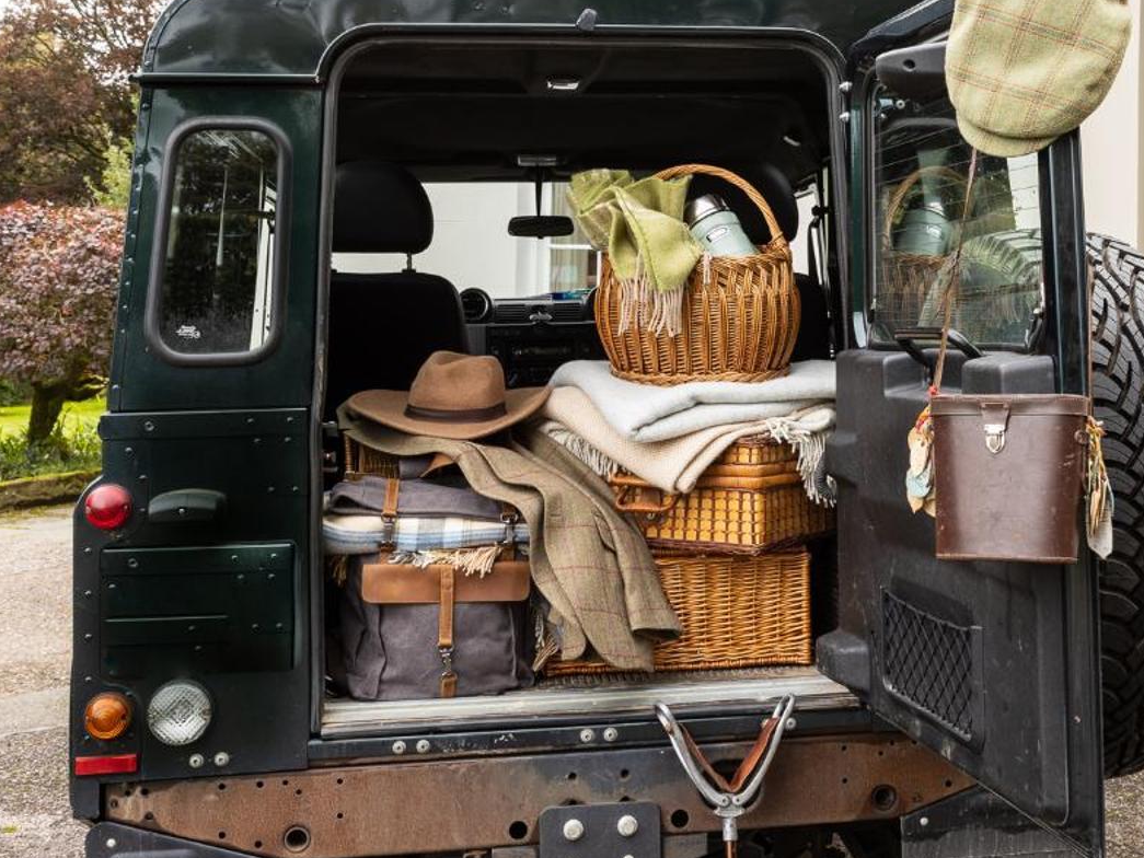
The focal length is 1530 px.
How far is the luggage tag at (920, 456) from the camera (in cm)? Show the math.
Opposite edges: (925, 406), (927, 515)
Physical size ≈ 17.3 cm
Size in the image = √((927 − 925)² + (515 − 406)²) = 109 px
Depth = focal length × physical size ÷ size in the image = 1530 × 17.3 ÷ 109 = 242.8 cm
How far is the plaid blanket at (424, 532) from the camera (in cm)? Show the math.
Opposite edges: (322, 533), (529, 533)
Physical size ≈ 38.0 cm
Size in the image = 529 − 322 = 207 px
Depth = focal length × physical size ÷ size in the image = 1530 × 38.0 ÷ 207 = 280.9 cm
